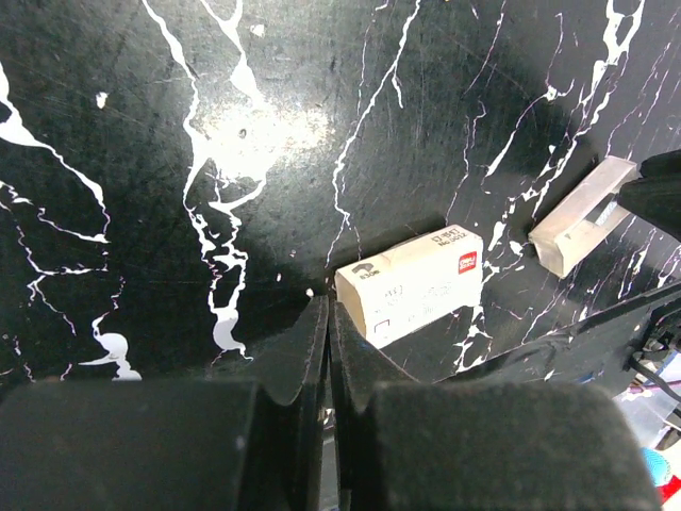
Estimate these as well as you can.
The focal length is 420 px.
Operator: Tell me how far into the scene the surface at (652, 408) sits, measured from the camera. (Unit: cm) Answer in JSON.
Robot: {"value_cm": 56.9}
Operator: farther from camera: the surface at (413, 307) or the surface at (600, 340)? Answer in JSON.
Robot: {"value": "surface at (600, 340)"}
Operator: What's the depth to the surface at (106, 287)? (Unit: cm) Answer in JSON.
Robot: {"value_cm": 11.1}
Operator: which is deeper the surface at (597, 330) or the surface at (657, 118)
Answer in JSON.
Robot: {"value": "surface at (597, 330)"}
Operator: Is the surface at (210, 284) nearer than 5.3 centimeters to the camera or not? Answer in JSON.
Robot: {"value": false}
Operator: Length of the straight line joining the surface at (210, 284) and the surface at (652, 408)? (Unit: cm) Answer in JSON.
Robot: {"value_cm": 68.1}
Operator: distance from the surface at (413, 307) to the surface at (106, 287)? (Unit: cm) Answer in JSON.
Robot: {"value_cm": 9.9}
